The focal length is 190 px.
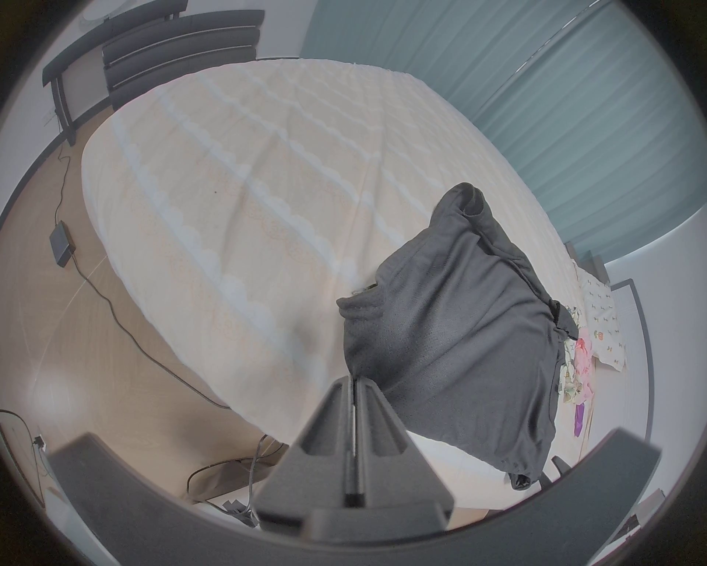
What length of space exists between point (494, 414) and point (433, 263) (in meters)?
0.20

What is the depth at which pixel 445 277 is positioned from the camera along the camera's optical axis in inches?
7.48

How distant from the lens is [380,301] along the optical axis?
148mm

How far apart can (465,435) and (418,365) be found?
11.5cm

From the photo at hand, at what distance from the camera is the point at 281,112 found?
0.20 m

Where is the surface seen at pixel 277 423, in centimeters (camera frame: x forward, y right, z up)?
(11.0, -5.2, -9.9)

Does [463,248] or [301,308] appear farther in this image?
[463,248]

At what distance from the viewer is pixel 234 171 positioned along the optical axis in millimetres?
149

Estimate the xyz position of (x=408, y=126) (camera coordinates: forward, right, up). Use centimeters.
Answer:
(32.0, 11.6, 32.4)

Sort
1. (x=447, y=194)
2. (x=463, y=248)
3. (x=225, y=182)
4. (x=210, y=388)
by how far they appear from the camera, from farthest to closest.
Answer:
(x=447, y=194) → (x=463, y=248) → (x=225, y=182) → (x=210, y=388)

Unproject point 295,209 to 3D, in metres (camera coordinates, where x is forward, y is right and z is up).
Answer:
(0.163, -0.052, 0.066)

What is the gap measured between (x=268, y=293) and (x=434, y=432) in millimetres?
193

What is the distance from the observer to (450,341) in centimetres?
16.5

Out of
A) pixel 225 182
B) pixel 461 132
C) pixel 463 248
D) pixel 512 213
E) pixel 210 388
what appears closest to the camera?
pixel 210 388

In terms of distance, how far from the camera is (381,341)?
5.69 inches

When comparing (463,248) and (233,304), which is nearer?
(233,304)

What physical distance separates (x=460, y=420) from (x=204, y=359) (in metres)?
0.23

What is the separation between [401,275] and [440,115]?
2.341 feet

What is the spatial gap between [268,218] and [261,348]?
0.343 ft

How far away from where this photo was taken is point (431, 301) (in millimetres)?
174

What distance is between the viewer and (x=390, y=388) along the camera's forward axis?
13.6 centimetres

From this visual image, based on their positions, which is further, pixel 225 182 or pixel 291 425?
pixel 225 182

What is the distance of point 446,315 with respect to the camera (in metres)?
0.17
